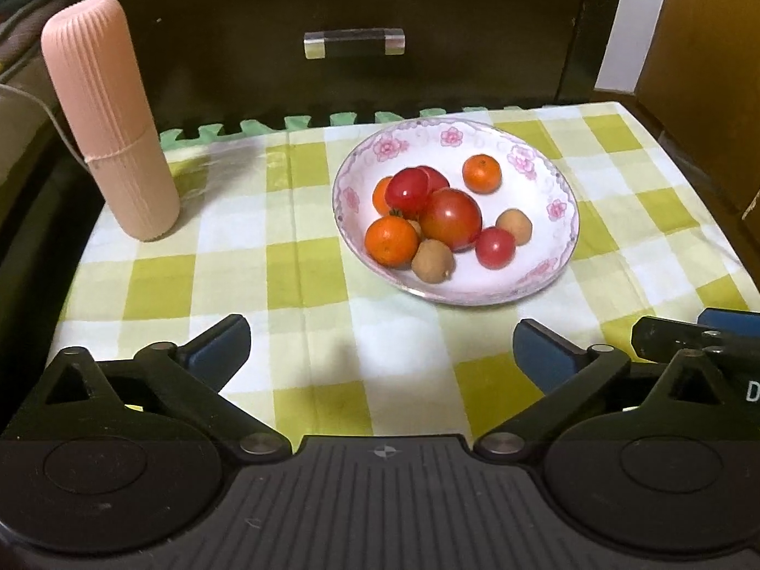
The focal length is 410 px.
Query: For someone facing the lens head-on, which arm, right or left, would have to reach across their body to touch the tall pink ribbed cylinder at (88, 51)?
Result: left
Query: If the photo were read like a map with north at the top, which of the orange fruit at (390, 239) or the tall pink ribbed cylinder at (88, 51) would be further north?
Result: the tall pink ribbed cylinder
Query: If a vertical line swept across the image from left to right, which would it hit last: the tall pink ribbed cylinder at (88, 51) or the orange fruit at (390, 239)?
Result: the orange fruit
